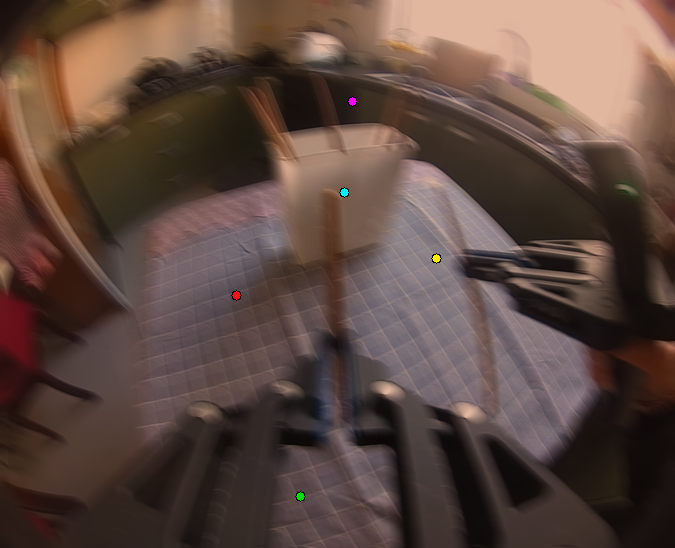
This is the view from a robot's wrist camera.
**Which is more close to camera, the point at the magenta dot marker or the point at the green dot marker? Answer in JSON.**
{"answer": "point at the green dot marker"}

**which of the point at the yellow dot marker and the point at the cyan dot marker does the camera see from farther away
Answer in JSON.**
{"answer": "point at the yellow dot marker"}

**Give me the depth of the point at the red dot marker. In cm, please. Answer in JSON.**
{"answer_cm": 30.7}

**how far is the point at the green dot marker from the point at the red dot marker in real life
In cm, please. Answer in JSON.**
{"answer_cm": 24.1}

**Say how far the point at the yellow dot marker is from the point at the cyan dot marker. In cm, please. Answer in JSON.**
{"answer_cm": 17.6}

